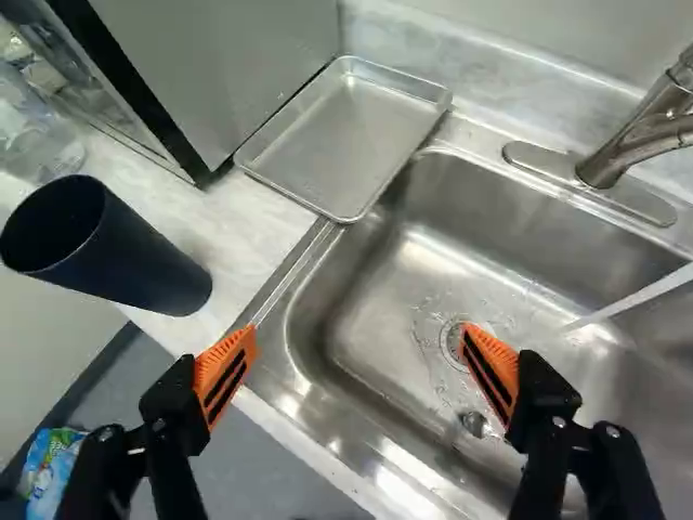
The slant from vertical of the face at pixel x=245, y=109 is 1 degree.
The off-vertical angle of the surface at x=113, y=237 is 4 degrees.
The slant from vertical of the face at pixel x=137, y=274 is 5 degrees.
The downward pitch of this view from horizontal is 65 degrees.
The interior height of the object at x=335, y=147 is 2.2 cm.
